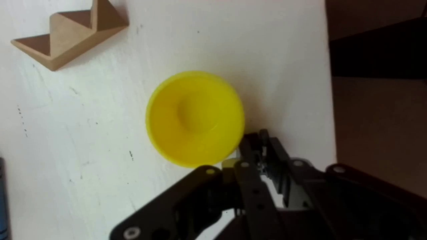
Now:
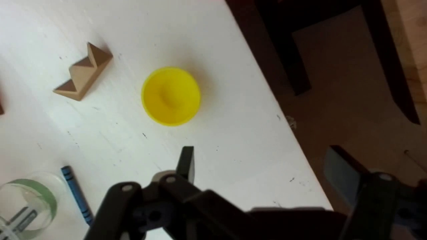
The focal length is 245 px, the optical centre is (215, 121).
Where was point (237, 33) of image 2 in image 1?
[325, 61]
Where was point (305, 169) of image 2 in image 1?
out of view
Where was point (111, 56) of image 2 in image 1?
[127, 24]
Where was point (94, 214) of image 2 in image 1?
[13, 238]
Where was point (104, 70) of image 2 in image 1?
[108, 40]
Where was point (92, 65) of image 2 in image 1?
[90, 25]
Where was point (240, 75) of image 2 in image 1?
[304, 123]
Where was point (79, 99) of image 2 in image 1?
[53, 68]
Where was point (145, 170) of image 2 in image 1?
[114, 204]
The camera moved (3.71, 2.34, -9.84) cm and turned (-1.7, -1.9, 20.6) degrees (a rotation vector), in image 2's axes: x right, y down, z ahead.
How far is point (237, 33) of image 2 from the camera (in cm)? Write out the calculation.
In image 1: (325, 61)
Lens distortion: small
Without the rotation = (325, 61) rotated by (1.7, 1.9, -20.6) degrees = (306, 15)
Disparity in x = 306 − 237 = 69 px
Pixels from centre = 306 − 215 = 91 px
Depth = (focal length × move right − pixels from centre × move ahead) ÷ disparity = (245 × 3.71 − 91 × (-9.84)) ÷ 69 = (908.95 − (-895.44)) ÷ 69 = 1804.39 ÷ 69 = 26.2 cm
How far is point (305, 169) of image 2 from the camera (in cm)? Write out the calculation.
In image 1: out of view, so can't triangulate
Depth ≈ 30.5 cm
